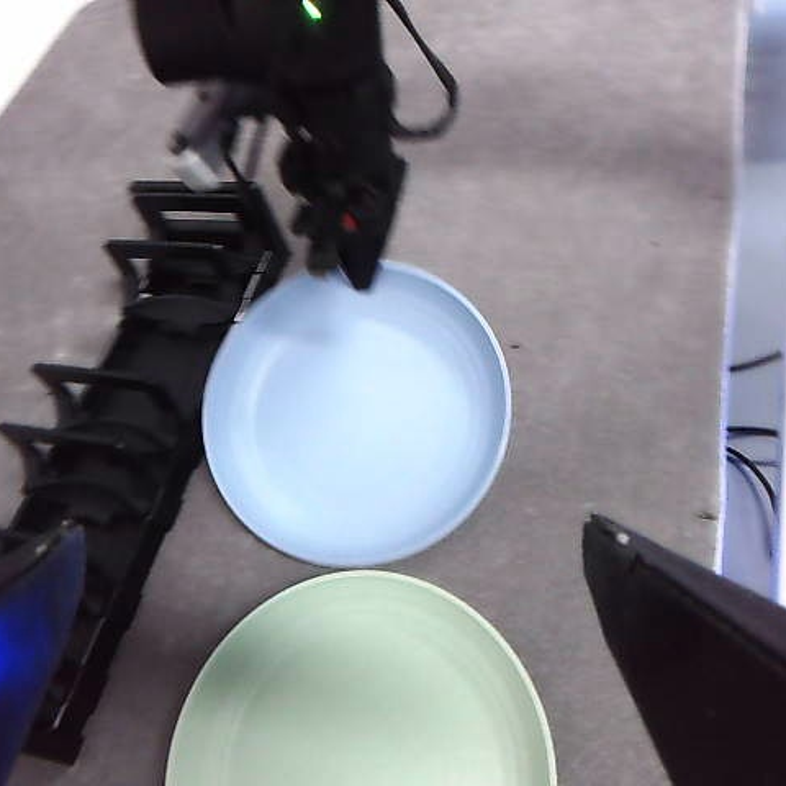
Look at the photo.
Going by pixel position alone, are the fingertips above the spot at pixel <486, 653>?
Yes.
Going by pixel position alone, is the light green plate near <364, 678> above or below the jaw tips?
Below.
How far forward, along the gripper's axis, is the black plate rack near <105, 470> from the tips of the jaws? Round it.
14 in.
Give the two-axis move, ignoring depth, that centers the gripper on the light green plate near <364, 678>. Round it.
Right by 1 in, down by 9 in.
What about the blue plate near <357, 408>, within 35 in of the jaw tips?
Yes.
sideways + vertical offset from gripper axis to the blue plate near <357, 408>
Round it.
Right by 1 in, down by 5 in.
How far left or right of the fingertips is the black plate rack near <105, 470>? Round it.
Left by 6 in.
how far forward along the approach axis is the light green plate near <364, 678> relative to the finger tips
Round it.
9 in.
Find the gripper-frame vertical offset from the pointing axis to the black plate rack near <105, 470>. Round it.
Down by 6 in.
